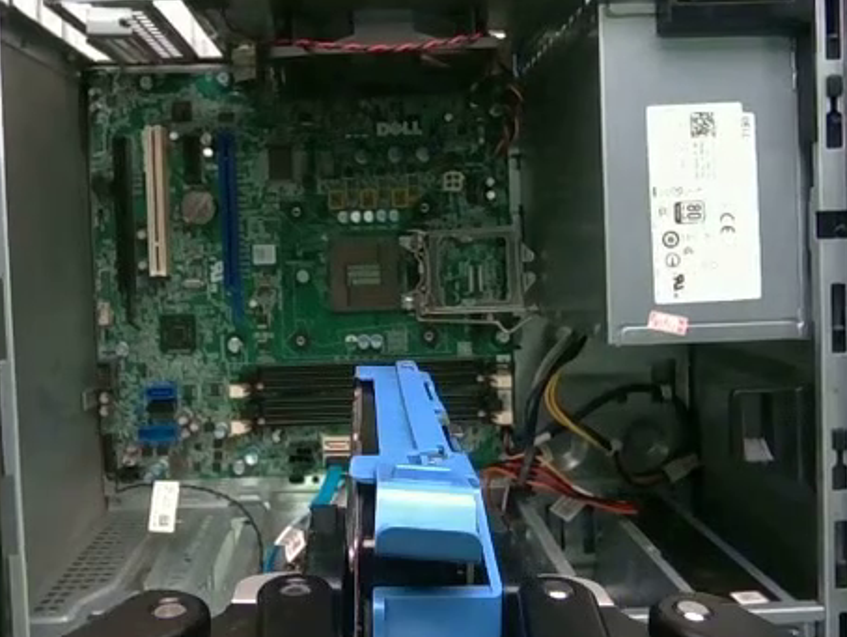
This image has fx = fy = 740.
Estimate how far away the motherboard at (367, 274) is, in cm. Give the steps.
Real size ~ 24.4 cm
Edge pixels: (96, 274), (521, 274)
Size in pixels = 521 - 96 = 425 px
Distance = focal length * real size / size in pixels = 740 * 24.4 / 425 = 42.5 cm
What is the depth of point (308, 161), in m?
0.426
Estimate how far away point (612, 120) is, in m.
0.288
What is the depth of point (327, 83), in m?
0.383
